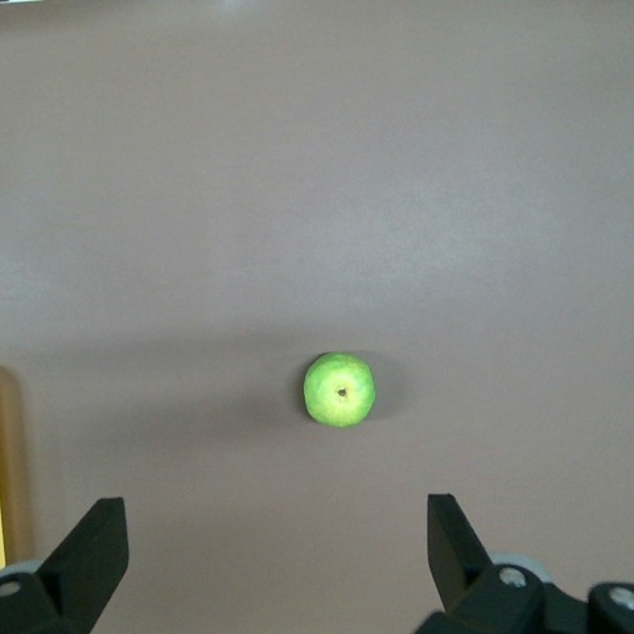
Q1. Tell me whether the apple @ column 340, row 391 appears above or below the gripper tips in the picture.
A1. above

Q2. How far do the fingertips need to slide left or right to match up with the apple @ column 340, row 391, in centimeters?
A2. 4.3 cm right

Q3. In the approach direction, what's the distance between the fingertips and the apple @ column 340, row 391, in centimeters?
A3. around 34.8 cm

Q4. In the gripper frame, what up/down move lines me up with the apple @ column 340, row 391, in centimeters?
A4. 5.4 cm down

